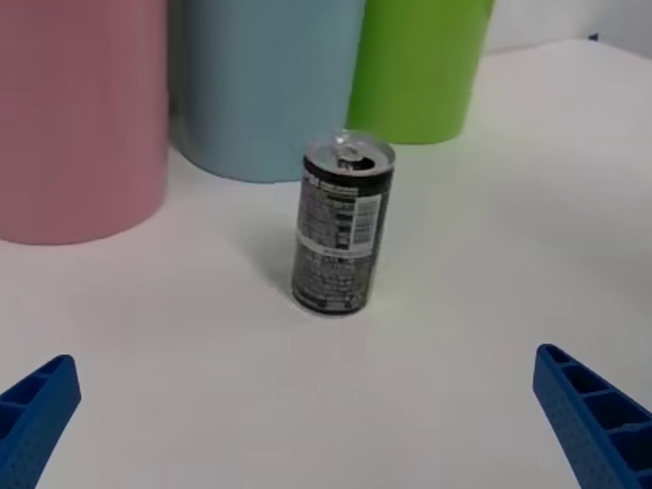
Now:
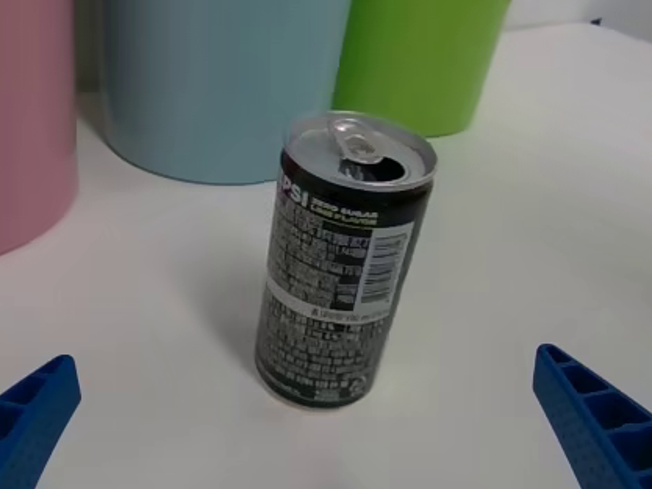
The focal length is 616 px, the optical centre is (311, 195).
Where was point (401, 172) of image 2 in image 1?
[373, 164]
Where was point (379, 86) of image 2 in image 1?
[385, 106]
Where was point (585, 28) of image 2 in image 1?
[580, 44]
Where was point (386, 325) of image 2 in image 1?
[372, 260]
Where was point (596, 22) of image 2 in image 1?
[593, 37]
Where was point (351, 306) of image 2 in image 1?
[347, 247]
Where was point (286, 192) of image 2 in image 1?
[307, 179]
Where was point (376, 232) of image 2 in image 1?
[358, 199]
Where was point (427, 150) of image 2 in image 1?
[389, 150]
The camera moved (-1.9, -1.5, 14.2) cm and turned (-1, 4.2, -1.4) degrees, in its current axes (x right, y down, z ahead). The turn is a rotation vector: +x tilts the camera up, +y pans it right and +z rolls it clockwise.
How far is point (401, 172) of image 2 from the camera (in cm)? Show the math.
In image 1: (373, 164)
Lens distortion: small
With the camera's turn undone = (373, 164) rotated by (1, -4.2, 1.4) degrees = (329, 154)
Parallax in x = 329 − 401 = -72 px
Pixels from centre = 329 − 311 = 18 px
Depth = (focal length × move right − pixels from centre × move ahead) ÷ parallax = (616 × (-1.9) − 18 × 14.2) ÷ (-72) = (-1170.4 − 255.6) ÷ (-72) = -1426 ÷ (-72) = 19.8 cm
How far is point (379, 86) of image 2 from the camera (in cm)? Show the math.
In image 1: (385, 106)
Lens distortion: small
With the camera's turn undone = (385, 106) rotated by (1, -4.2, 1.4) degrees = (342, 97)
Parallax in x = 342 − 379 = -37 px
Pixels from centre = 342 − 311 = 31 px
Depth = (focal length × move right − pixels from centre × move ahead) ÷ parallax = (616 × (-1.9) − 31 × 14.2) ÷ (-37) = (-1170.4 − 440.2) ÷ (-37) = -1610.6 ÷ (-37) = 43.5 cm
